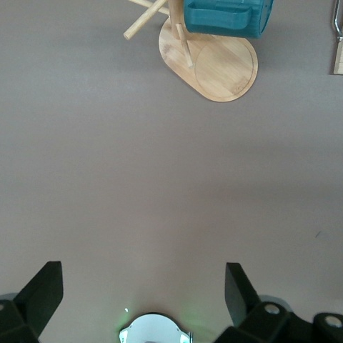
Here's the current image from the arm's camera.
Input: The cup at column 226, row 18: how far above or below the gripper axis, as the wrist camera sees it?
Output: Looks like 229 millimetres up.
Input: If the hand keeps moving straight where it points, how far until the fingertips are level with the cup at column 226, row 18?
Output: Close to 174 millimetres.
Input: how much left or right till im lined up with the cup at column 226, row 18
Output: Approximately 85 millimetres right.
